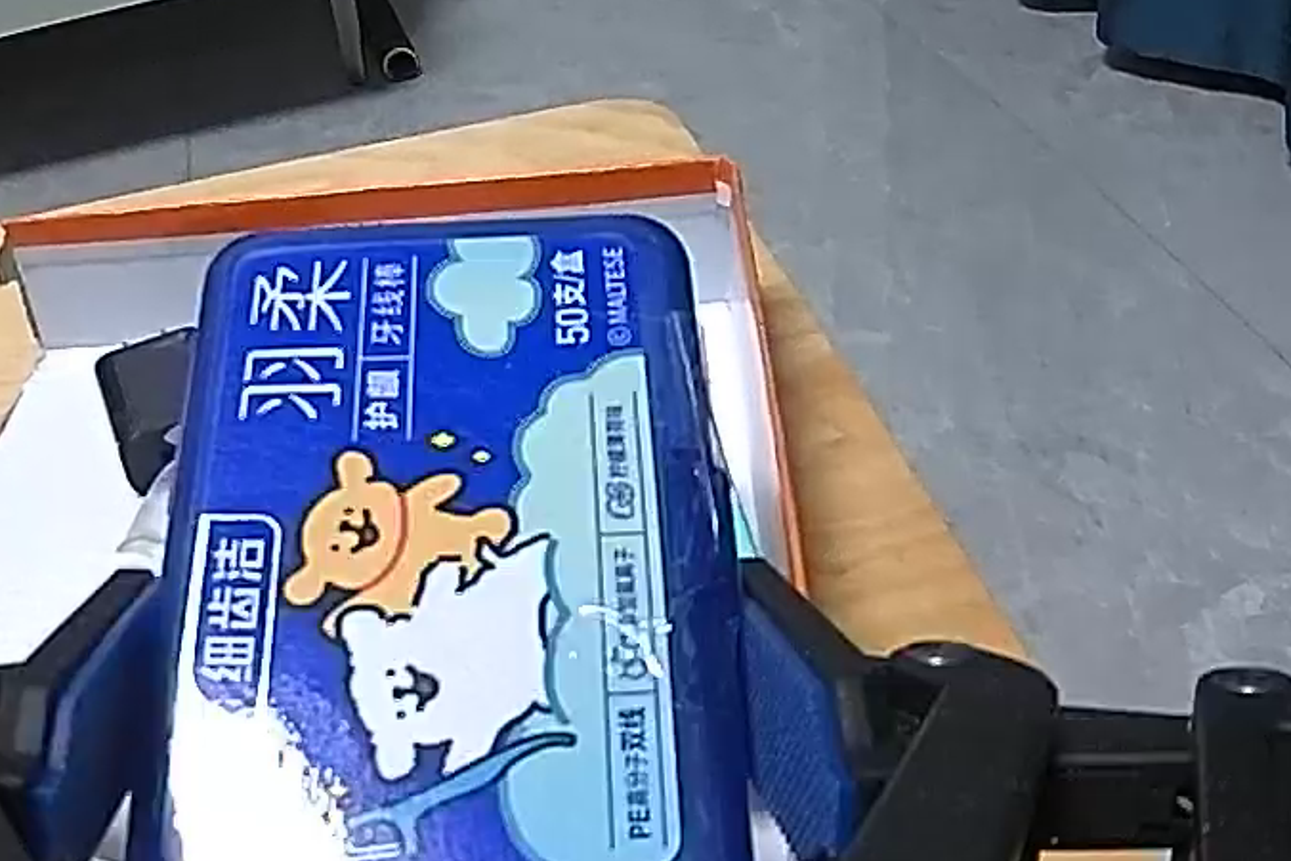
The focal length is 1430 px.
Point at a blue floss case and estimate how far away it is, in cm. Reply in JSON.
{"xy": [449, 732], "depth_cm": 11.7}
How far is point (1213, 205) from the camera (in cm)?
109.7
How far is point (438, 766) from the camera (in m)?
0.12
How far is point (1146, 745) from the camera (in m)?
0.09
